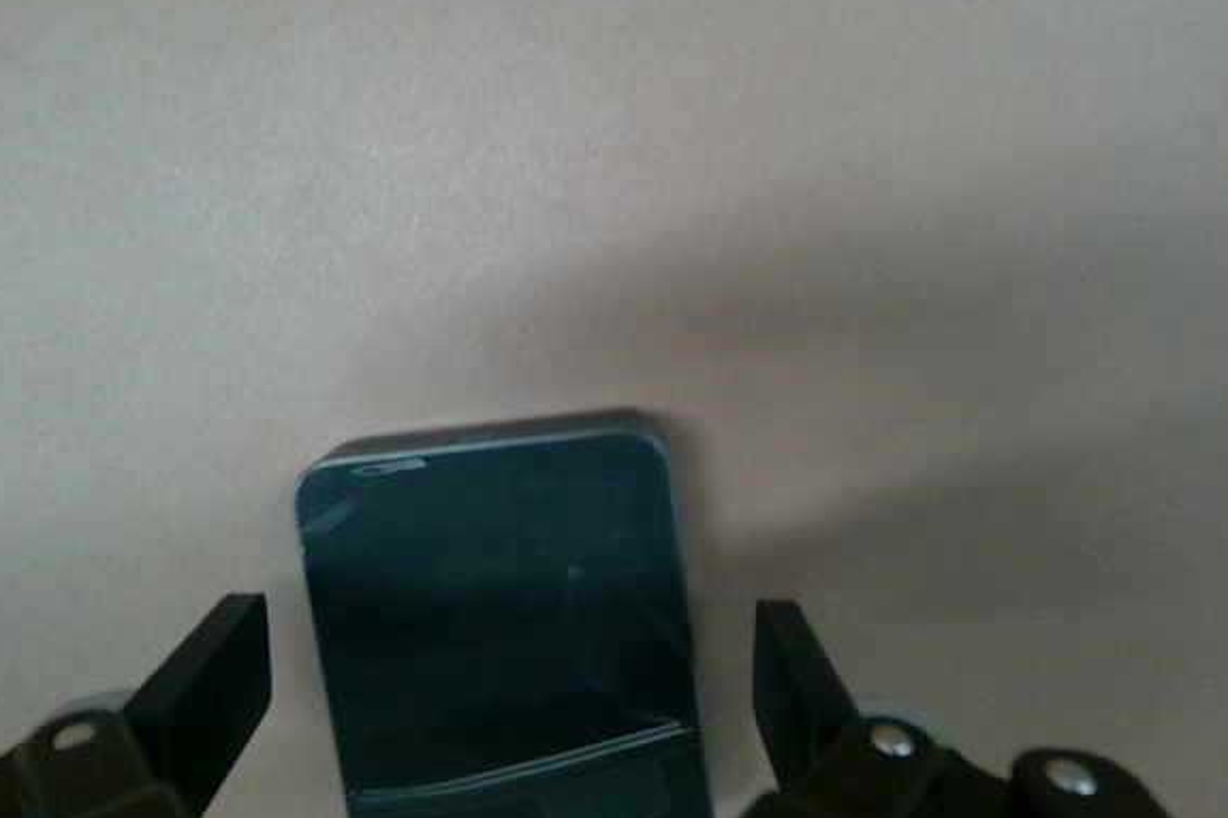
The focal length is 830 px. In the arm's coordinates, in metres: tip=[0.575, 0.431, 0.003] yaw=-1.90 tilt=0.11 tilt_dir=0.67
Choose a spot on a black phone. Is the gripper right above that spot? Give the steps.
Black phone: pixel (507, 624)
Spot straight below the gripper: (519, 620)
Offset right in the image ≈ -0.001 m
Offset up in the image ≈ 0.001 m
Image right, in the arm's axes = (cos(yaw), sin(yaw)) = (cos(-1.90), sin(-1.90)) = (-0.323, -0.946)
Image up, in the arm's axes = (-sin(yaw), cos(yaw)) = (0.946, -0.323)
Move = offset right * image right + offset up * image up = -0.001 * (-0.323, -0.946) + 0.001 * (0.946, -0.323) = (0.001, 0.001) m
New position = tip + move = (0.575, 0.431) + (0.001, 0.001) = (0.576, 0.432) m
Length of the move = sqrt(0.001^2 + 0.001^2) = 0.001 m
Lined up (within 0.02 m)? 0.001 < 0.02, so yes
